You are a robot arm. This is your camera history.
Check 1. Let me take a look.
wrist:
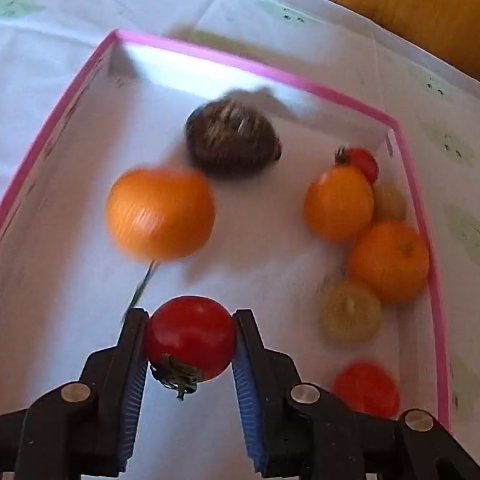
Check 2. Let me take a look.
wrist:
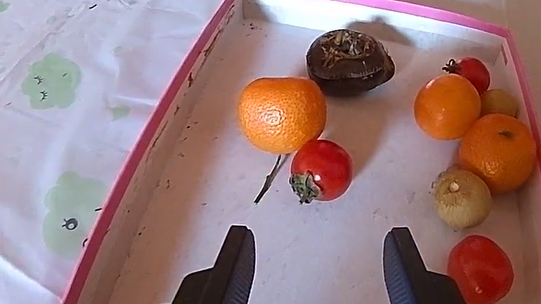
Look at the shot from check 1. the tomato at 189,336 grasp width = 0.027 m
